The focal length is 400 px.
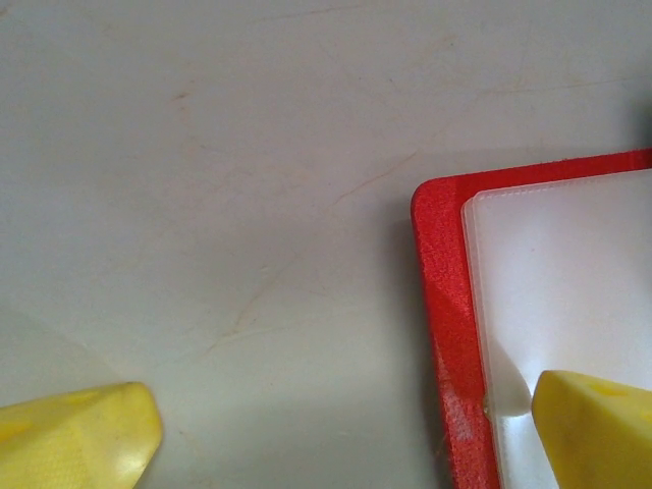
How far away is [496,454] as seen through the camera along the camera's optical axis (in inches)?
3.60

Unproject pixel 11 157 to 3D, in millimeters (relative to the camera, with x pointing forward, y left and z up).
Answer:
(88, 70, 19)

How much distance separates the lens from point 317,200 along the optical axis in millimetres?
98

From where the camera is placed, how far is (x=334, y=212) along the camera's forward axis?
0.324ft

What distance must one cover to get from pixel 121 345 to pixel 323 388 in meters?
0.047

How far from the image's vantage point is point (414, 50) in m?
0.104

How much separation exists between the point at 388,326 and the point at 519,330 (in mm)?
32

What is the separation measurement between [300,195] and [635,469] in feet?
0.265

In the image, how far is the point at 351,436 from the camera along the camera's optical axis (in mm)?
97

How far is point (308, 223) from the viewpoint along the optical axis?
98mm

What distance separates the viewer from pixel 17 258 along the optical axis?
0.286 ft

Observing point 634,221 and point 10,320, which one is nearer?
point 10,320

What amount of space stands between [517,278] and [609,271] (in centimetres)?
3.0

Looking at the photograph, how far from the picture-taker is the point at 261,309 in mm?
95

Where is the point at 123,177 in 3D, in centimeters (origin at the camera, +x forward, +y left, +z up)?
(9.1, 4.6, 1.5)

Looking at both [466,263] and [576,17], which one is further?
[576,17]

